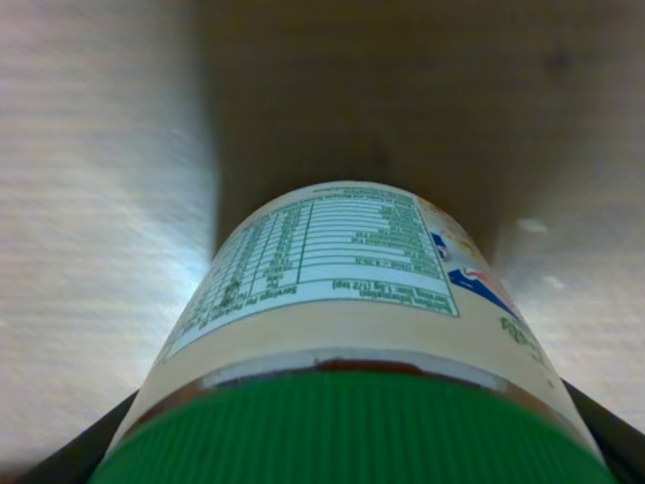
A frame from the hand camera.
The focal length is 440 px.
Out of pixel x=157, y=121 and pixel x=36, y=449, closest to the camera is pixel x=157, y=121.
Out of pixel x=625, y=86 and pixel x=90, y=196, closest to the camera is pixel x=625, y=86.
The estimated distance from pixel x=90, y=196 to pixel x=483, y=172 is 91 millimeters.
